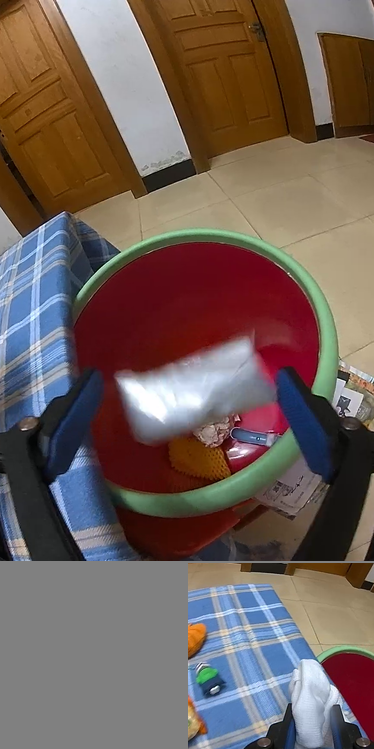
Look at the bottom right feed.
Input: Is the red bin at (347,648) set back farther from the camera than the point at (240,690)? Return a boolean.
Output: true
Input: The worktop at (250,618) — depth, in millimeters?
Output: 292 mm
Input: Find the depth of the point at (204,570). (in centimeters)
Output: 149.2 cm
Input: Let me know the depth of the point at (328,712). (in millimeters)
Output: 107 mm
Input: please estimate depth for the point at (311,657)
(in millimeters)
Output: 259 mm
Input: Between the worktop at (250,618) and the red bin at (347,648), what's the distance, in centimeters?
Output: 18.8 cm
